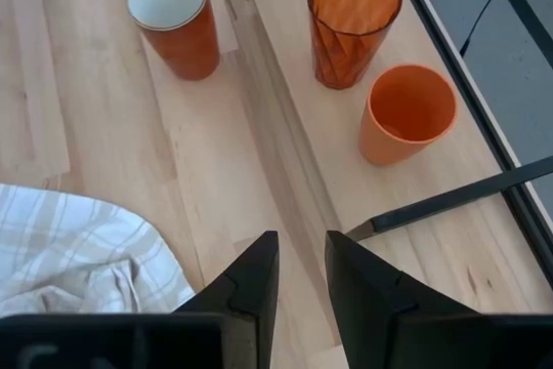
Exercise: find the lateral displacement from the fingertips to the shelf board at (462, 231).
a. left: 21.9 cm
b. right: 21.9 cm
b. right: 21.9 cm
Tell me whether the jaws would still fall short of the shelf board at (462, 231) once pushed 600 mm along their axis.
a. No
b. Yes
a. No
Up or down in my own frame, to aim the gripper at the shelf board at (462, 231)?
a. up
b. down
b. down
